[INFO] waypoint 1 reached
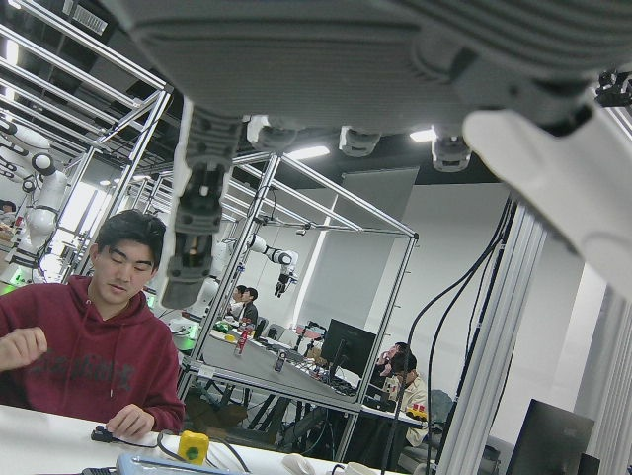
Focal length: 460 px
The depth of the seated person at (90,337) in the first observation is 1.290 m.
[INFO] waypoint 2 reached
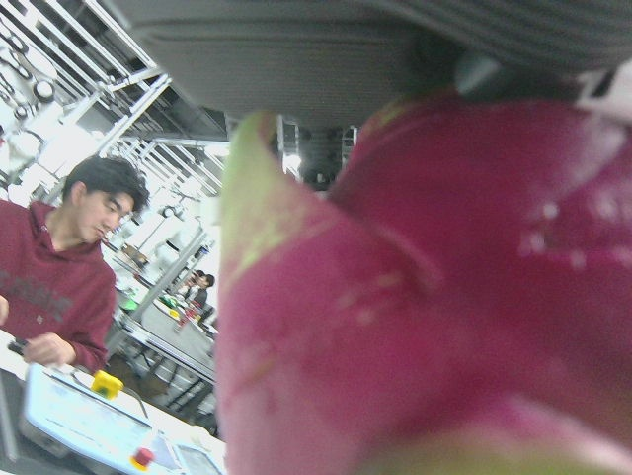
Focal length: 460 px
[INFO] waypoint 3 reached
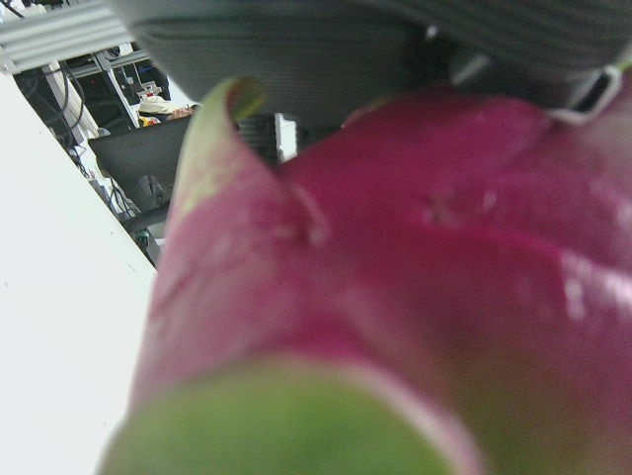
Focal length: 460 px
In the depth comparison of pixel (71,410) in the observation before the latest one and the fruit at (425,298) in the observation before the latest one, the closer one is the fruit at (425,298) in the observation before the latest one.
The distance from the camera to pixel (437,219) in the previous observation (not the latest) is 0.078 m.
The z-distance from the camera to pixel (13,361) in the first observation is 1.005 m.
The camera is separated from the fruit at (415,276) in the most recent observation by 0.075 m.
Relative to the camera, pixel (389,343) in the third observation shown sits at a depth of 0.072 m.
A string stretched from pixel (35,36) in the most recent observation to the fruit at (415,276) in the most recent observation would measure 0.753 m.
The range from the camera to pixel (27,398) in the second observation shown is 0.642 m.
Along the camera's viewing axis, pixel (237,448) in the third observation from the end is 1.214 m out.
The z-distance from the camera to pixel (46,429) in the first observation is 0.950 m.
